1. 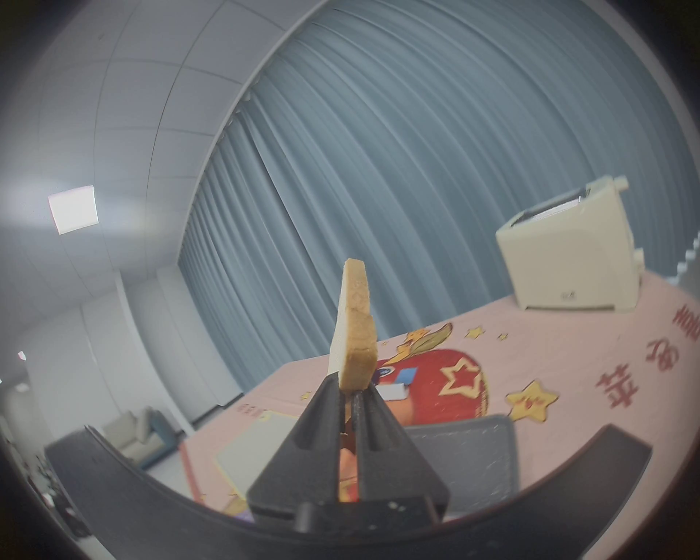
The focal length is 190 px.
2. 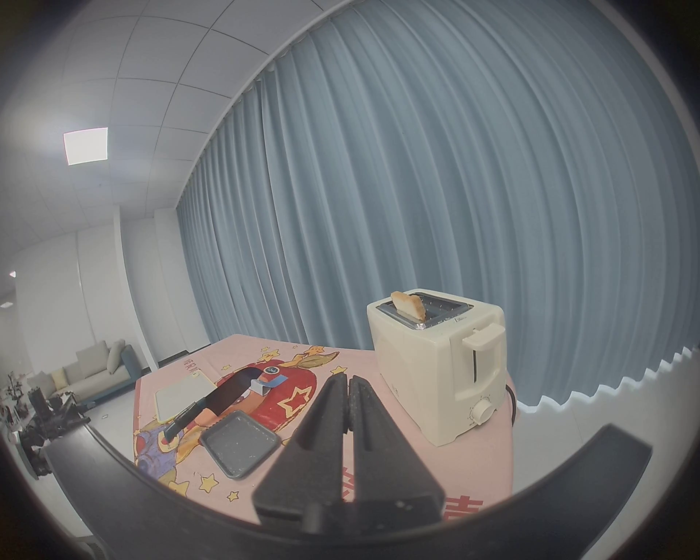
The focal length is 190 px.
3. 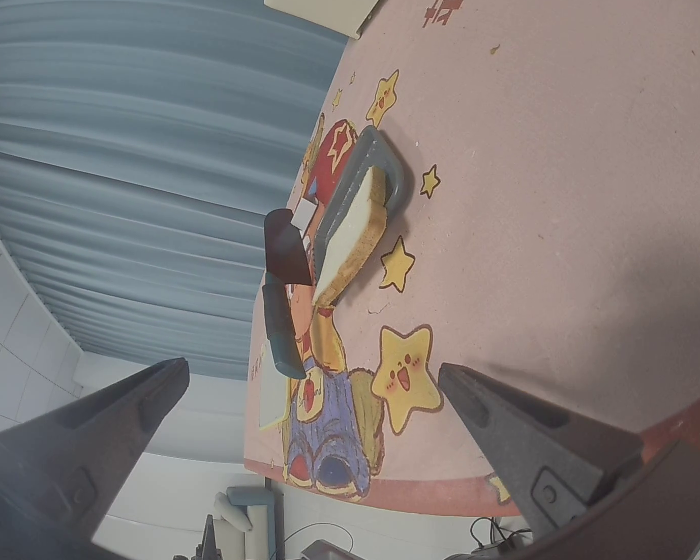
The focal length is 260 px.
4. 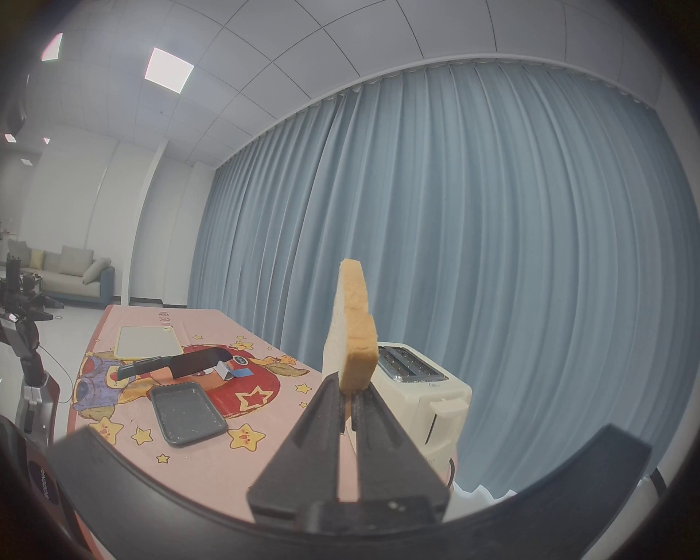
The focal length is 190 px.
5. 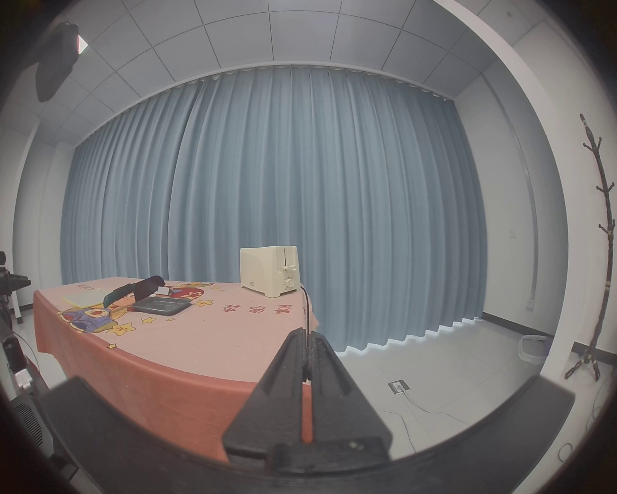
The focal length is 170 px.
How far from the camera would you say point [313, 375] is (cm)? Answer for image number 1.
52.7
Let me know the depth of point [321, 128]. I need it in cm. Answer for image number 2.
89.1
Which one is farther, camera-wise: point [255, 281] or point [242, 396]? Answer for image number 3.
point [242, 396]
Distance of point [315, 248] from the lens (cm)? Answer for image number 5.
120.5
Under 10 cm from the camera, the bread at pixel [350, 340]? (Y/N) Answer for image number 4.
Y.
